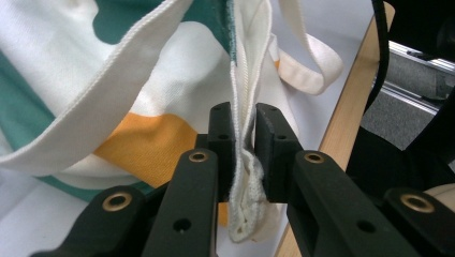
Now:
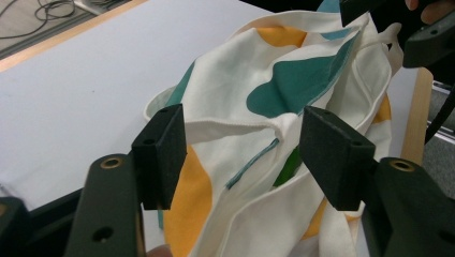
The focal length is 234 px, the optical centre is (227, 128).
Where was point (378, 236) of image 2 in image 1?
on the gripper
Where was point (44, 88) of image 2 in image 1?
out of view
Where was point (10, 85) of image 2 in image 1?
out of view
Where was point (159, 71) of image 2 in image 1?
out of view
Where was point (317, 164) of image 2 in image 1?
on the gripper
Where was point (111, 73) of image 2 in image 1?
out of view
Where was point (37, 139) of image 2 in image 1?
out of view
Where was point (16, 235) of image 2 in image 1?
on the gripper
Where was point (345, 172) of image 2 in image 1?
on the gripper
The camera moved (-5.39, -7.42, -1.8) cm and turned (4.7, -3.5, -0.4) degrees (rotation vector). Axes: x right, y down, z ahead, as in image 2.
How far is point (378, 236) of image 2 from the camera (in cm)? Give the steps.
In image 1: it moves with the camera, so can't triangulate
Estimated depth ~ 6.5 cm
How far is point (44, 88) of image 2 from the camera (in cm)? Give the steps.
In image 1: out of view, so can't triangulate
Estimated depth ~ 31.0 cm
